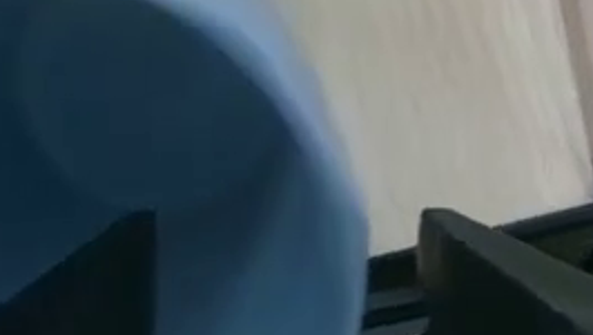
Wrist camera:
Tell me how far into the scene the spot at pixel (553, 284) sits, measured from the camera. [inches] about 3.3 inches
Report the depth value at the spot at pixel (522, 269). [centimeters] about 8.7 centimeters
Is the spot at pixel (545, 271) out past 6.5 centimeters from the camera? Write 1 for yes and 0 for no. 1
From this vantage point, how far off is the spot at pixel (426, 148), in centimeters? about 18.5 centimeters
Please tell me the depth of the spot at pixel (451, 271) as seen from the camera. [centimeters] about 10.0 centimeters
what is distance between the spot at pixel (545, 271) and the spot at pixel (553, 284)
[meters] about 0.004 meters
